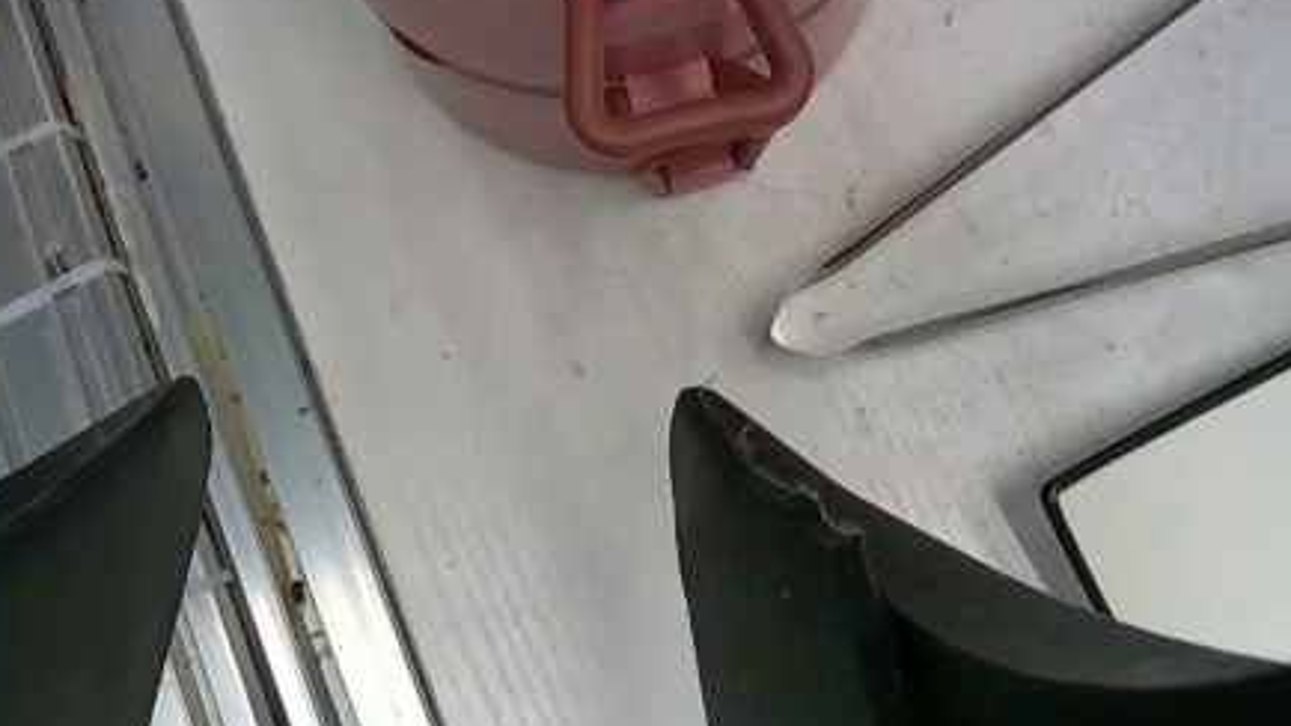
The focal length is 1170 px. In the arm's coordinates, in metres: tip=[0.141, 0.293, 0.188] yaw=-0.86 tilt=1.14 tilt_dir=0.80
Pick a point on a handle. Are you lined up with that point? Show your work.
Handle: at (754, 108)
Spot straight below the gripper: (578, 496)
Offset right in the image: about 0.042 m
Offset up in the image: about 0.049 m
Image right, in the arm's axes = (cos(yaw), sin(yaw)) = (cos(-0.86), sin(-0.86)) = (0.652, -0.758)
Image up, in the arm's axes = (-sin(yaw), cos(yaw)) = (0.758, 0.652)
Move = offset right * image right + offset up * image up = 0.042 * (0.652, -0.758) + 0.049 * (0.758, 0.652) = (0.065, 0.000) m
Goal = tip + move = (0.141, 0.293) + (0.065, 0.000) = (0.206, 0.293) m
Distance to move = sqrt(0.065^2 + 0.000^2) = 0.065 m
Lined up (within 0.02 m)? 0.065 >= 0.02, so no
